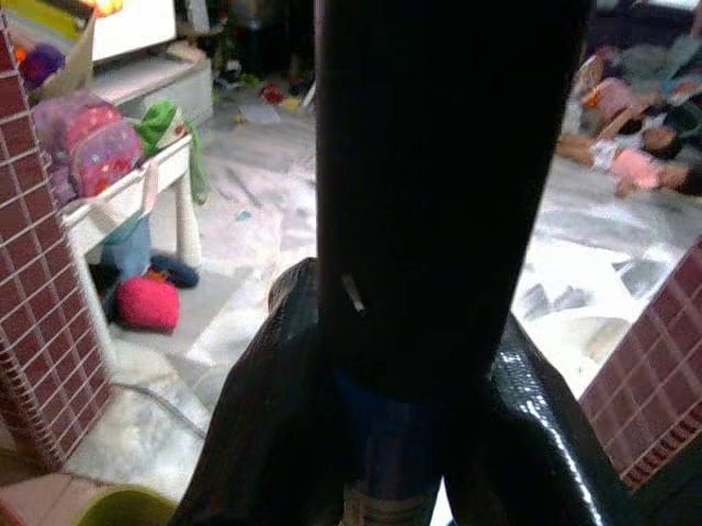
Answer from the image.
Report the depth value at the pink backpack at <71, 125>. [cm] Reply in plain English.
Relative to the camera, the pink backpack at <71, 125> sits at a depth of 80.7 centimetres.
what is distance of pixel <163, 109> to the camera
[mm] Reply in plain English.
The distance between the lens and pixel <163, 109> is 1090 millimetres.
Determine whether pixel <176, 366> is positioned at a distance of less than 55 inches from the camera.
yes
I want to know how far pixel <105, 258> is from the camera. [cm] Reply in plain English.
From where the picture was taken, pixel <105, 258> is about 108.2 centimetres away.
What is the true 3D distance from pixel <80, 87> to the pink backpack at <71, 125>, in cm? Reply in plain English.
The real-world distance between pixel <80, 87> and the pink backpack at <71, 125> is approximately 12.3 centimetres.
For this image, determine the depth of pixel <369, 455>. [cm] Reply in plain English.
The camera is separated from pixel <369, 455> by 6.5 centimetres.
